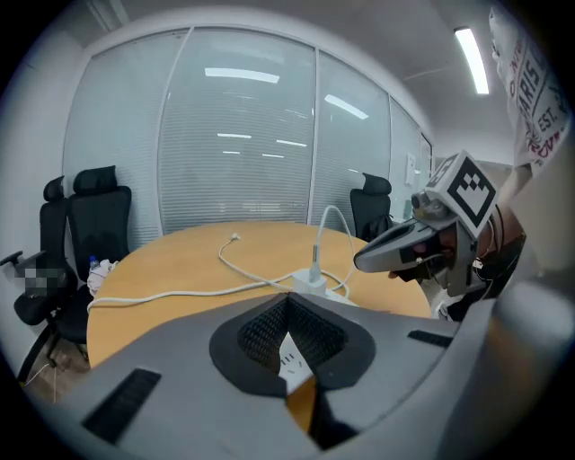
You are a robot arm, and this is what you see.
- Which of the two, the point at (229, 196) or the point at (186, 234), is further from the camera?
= point at (229, 196)
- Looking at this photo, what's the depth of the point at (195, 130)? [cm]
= 62.9
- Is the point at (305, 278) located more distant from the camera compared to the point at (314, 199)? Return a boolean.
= False
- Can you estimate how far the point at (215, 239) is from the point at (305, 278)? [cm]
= 47.2
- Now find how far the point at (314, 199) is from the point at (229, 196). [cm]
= 62.0
